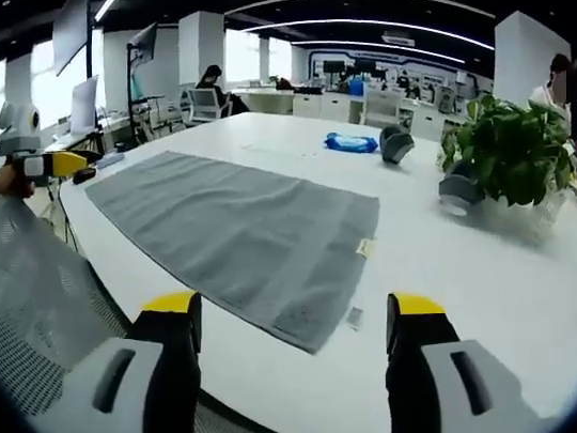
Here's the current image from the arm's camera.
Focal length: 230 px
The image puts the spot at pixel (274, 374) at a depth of 17.8 cm.
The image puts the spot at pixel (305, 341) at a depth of 20.9 cm.
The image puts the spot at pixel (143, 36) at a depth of 119.1 cm.
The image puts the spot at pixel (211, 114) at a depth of 276.0 cm.
